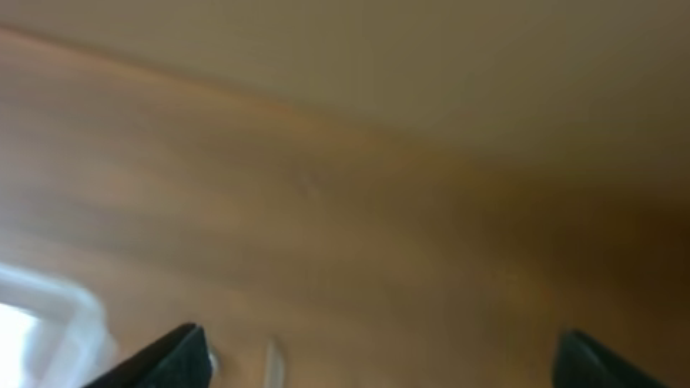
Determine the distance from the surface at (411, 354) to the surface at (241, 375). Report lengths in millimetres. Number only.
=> 160
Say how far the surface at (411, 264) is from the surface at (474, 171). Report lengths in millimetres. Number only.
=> 158
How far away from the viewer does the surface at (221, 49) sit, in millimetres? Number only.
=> 537
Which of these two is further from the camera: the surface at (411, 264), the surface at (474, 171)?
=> surface at (474, 171)
